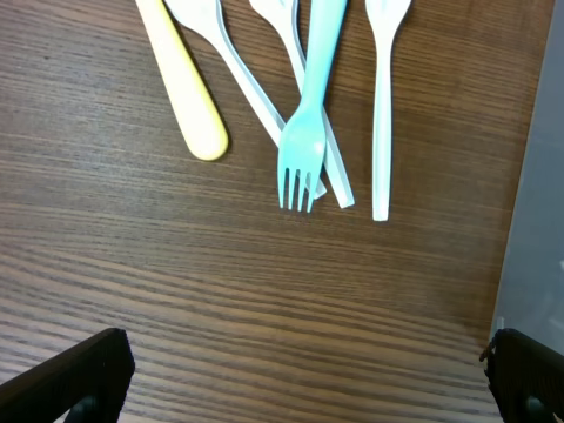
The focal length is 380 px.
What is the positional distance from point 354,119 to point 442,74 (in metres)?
0.06

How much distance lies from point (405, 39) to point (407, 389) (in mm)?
207

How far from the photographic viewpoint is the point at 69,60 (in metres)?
0.21

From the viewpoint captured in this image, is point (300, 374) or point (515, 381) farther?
point (300, 374)

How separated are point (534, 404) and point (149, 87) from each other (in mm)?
217

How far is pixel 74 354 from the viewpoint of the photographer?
8.0 centimetres

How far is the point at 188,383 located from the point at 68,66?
18.6 centimetres

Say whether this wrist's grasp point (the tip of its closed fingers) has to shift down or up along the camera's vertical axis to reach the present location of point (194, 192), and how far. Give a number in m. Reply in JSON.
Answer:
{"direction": "up", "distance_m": 0.045}

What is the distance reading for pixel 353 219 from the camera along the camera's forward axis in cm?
21.8

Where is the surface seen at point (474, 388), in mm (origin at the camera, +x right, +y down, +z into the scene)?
(117, 108, 221)

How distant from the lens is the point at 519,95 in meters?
0.22

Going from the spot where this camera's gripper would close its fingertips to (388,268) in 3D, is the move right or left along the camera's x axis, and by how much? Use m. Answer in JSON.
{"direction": "right", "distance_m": 0.055}

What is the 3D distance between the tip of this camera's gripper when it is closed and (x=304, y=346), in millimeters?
132

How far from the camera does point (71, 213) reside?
0.22m

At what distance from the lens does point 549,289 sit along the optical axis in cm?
22.1

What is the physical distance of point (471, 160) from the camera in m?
0.22

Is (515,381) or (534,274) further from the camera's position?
(534,274)

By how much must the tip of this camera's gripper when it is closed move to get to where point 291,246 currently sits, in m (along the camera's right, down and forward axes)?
(-0.001, -0.014, 0.123)

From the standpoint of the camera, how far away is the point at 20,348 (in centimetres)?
21.7

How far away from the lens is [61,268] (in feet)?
0.71

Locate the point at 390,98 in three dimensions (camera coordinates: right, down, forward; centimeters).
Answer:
(6.3, -6.6, 21.8)

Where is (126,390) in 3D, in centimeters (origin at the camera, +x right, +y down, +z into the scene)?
(-3.8, 4.4, 9.6)

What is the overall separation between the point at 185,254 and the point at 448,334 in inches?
6.34

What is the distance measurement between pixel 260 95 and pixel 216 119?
2.7cm

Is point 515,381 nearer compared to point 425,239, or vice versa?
point 515,381
